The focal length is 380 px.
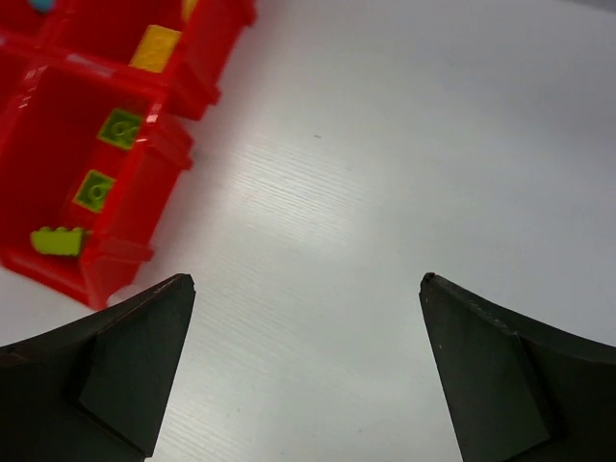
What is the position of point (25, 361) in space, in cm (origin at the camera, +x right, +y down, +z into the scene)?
(-5.0, 2.4, 6.7)

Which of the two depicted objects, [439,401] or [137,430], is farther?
[439,401]

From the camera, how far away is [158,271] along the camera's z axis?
33.4cm

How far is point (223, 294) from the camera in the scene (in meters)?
0.322

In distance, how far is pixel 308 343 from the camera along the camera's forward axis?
0.997ft

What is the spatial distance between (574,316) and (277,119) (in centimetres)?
28.8

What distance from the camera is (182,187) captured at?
347 mm

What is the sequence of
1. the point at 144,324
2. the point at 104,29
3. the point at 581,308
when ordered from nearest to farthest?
the point at 144,324, the point at 581,308, the point at 104,29

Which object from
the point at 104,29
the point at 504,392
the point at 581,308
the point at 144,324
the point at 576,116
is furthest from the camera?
the point at 104,29

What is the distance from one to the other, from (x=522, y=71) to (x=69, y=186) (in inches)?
16.61

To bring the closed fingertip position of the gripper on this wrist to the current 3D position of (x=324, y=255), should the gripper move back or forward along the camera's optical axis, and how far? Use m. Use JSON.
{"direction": "forward", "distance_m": 0.167}

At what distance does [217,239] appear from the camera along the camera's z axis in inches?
13.09

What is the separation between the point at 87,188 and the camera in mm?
335

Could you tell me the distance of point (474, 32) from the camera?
337 millimetres

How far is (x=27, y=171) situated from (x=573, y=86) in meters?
0.462

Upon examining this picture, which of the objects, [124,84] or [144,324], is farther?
[124,84]

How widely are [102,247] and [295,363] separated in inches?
6.63

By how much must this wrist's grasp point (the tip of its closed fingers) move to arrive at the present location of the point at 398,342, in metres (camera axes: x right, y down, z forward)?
(0.073, 0.067, 0.145)

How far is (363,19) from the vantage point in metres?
0.356

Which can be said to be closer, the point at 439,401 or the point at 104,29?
the point at 439,401

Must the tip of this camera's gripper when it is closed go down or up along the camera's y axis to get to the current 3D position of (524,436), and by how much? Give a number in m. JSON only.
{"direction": "down", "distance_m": 0.022}

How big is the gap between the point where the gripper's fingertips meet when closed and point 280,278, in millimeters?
171

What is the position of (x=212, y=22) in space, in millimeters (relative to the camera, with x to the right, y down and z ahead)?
(-77, -172, 312)

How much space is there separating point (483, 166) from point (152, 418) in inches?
11.73

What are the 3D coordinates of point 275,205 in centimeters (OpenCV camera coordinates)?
(-2.5, -2.1, 33.1)

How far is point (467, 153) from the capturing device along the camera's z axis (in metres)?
0.316

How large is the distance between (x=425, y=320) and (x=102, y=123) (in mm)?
352
